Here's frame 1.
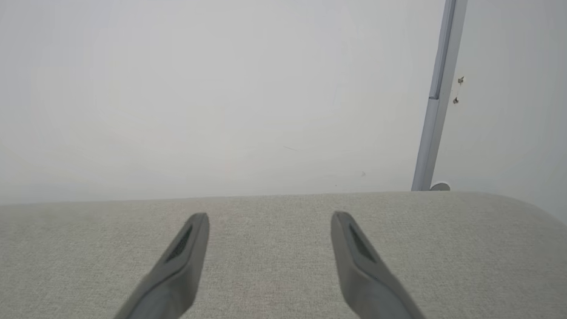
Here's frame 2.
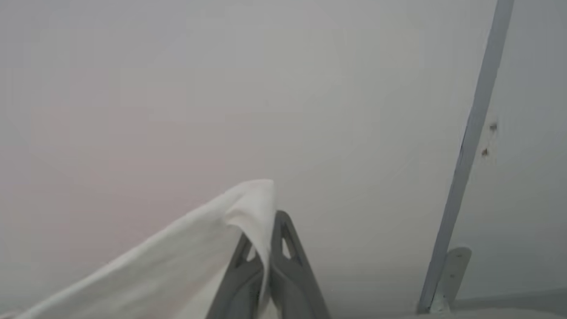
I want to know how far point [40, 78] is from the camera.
Approx. 282 mm.
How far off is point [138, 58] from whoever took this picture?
Approx. 283 mm.
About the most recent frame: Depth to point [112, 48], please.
Approx. 279 mm.
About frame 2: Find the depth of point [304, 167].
Approx. 352 mm.
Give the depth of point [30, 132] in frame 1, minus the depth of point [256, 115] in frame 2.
227 mm.
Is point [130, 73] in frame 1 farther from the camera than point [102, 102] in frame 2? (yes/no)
Yes.
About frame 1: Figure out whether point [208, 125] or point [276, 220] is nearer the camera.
Point [276, 220].
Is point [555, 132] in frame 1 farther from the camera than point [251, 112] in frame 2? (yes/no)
Yes.
